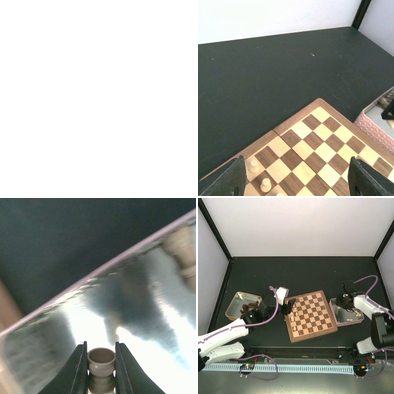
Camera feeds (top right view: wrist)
Tell me the distance between the camera and the tray at (385, 133). Measure in mm. No need to be exact. Return JSON.
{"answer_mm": 337}
What distance is the board at (331, 147) from the camera at (mm)? No need to be exact. Return JSON.
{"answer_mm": 327}
Does reaching the board at (331, 147) mean moving the hand left or right? Return JSON.
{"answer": "right"}
Which side would I find the tray at (385, 133) on relative to my fingers, left or right? Return JSON.
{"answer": "right"}
